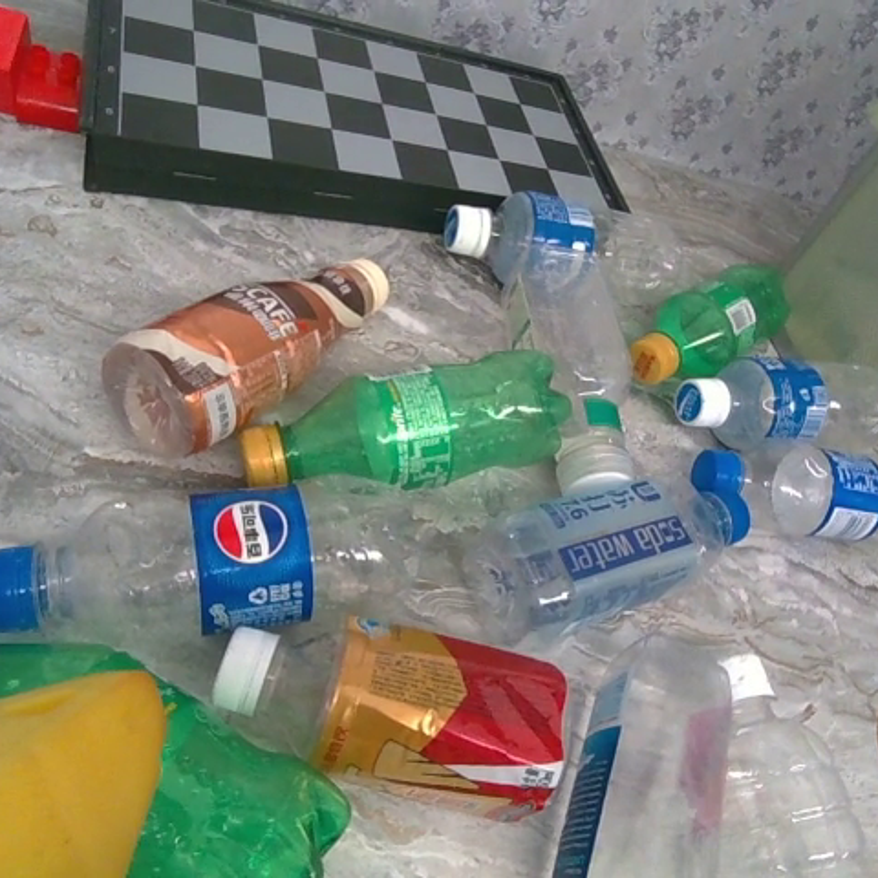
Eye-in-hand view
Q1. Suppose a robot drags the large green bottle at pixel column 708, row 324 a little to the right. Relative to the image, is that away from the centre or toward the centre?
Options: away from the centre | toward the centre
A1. away from the centre

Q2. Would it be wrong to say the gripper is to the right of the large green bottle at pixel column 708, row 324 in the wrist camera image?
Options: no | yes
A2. yes

